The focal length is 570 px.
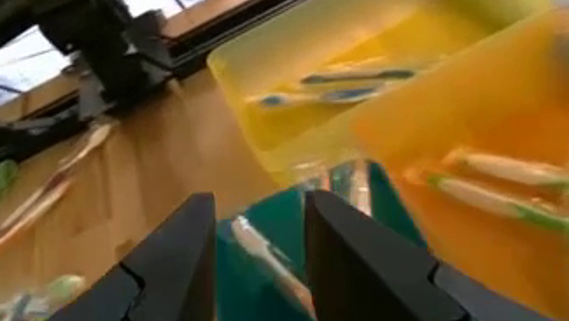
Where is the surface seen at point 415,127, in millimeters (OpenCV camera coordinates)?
(96, -26, 438)

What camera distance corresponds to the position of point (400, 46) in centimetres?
57.0

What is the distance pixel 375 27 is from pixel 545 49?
0.636 ft

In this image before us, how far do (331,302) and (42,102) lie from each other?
0.76 meters

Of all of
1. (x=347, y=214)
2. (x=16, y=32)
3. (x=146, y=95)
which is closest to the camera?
(x=347, y=214)

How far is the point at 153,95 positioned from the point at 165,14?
0.627 feet

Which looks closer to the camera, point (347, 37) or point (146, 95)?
point (347, 37)

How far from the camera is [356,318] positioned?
0.08 m

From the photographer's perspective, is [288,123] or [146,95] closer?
[288,123]

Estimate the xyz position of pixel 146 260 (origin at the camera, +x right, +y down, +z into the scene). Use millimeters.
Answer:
(-18, 13, 75)

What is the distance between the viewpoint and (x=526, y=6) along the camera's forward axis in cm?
46.7

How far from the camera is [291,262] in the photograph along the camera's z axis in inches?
14.38

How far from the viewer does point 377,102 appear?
41.9cm

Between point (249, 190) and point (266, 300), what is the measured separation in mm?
145

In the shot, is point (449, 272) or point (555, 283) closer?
point (449, 272)

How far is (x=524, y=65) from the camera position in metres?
0.44

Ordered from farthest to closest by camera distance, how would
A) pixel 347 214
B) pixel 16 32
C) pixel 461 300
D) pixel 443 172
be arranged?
pixel 16 32, pixel 443 172, pixel 347 214, pixel 461 300

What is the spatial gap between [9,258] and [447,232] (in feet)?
1.34

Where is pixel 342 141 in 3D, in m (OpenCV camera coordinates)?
(0.040, -0.015, 0.420)

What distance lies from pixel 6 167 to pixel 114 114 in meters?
0.15

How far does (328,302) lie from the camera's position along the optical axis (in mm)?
93

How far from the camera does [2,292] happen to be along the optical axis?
51.3 centimetres

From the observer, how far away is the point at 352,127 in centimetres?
42.0
